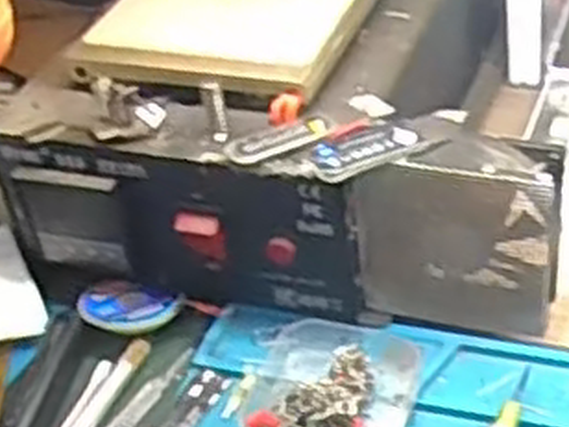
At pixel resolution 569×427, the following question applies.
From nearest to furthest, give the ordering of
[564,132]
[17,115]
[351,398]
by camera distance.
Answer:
[351,398] < [17,115] < [564,132]

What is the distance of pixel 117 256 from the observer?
1.571 feet

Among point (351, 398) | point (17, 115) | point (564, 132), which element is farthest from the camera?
point (564, 132)

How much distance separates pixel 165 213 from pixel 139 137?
34mm

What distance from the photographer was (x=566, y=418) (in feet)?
1.339

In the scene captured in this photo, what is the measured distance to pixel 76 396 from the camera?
457 millimetres

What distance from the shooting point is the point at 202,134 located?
17.70 inches

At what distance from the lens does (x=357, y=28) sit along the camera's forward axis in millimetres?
489

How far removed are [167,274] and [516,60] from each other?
238 mm

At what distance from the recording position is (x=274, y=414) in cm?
42.8

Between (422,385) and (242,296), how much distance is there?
3.66 inches

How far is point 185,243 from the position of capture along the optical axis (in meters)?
0.467

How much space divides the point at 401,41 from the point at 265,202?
110 mm

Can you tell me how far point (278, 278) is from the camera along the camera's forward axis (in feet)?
1.509

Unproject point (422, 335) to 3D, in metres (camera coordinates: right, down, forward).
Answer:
(0.058, 0.051, 0.452)

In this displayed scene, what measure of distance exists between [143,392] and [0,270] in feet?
0.334

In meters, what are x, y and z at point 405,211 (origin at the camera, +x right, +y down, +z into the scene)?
(0.050, -0.001, 0.443)

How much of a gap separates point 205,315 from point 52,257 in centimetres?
7.6

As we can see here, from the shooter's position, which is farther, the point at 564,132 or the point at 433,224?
the point at 564,132

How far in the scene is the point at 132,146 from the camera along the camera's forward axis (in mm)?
446

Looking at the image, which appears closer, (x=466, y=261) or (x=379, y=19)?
(x=466, y=261)

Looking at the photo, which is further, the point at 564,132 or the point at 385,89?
the point at 564,132

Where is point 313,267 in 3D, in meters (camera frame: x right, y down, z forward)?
(0.012, 0.022, 0.451)
